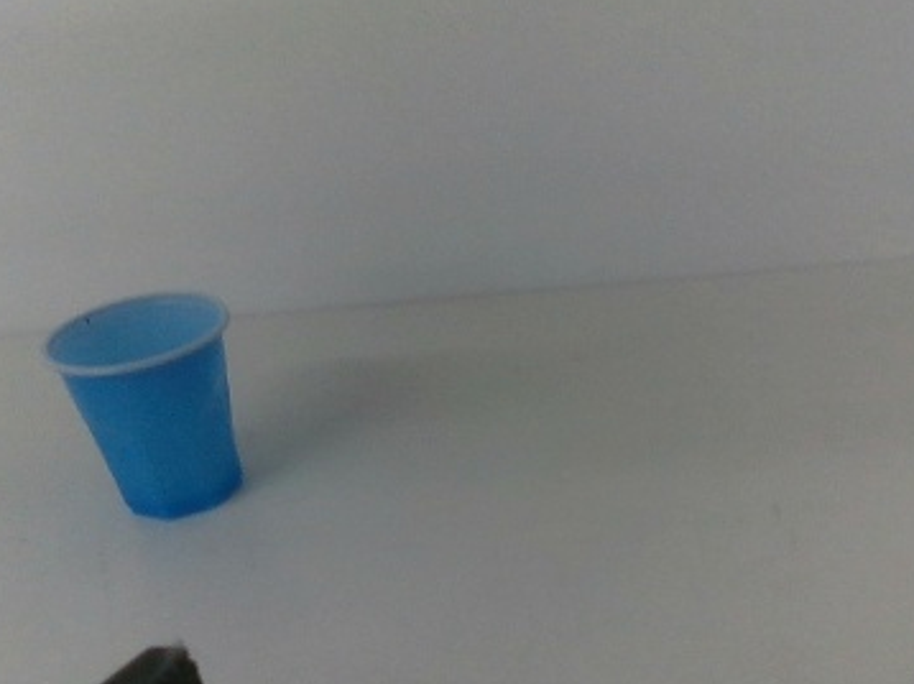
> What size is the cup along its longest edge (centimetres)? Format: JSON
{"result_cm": 9.3}
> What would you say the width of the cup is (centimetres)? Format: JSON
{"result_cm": 5.7}
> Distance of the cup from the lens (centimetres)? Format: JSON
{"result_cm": 44.2}
